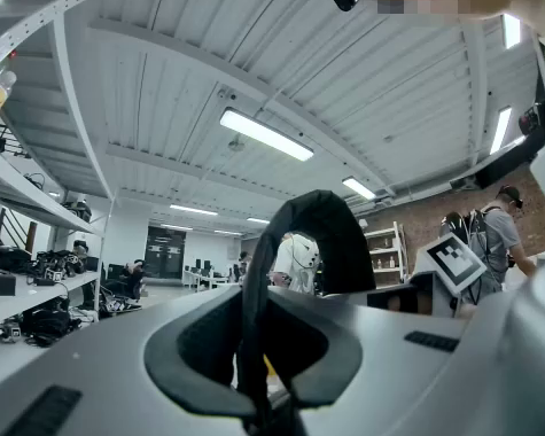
Input: Depth of the surface at (224,77) from the viewer?
A) 2.1 m B) 1.2 m C) 3.9 m
Output: B)
Input: how far the surface at (133,85) from the surface at (348,93)
A) 7.0 m B) 2.3 m C) 1.3 m D) 4.0 m
Output: B)
Input: What's the range from the camera to the surface at (358,147)?
A) 1.1 m B) 12.1 m C) 5.5 m D) 2.5 m
Output: D)
Input: Report the depth difference of the surface at (116,280) with respect to the surface at (322,79).
A) 2.6 m B) 1.2 m
Output: B)
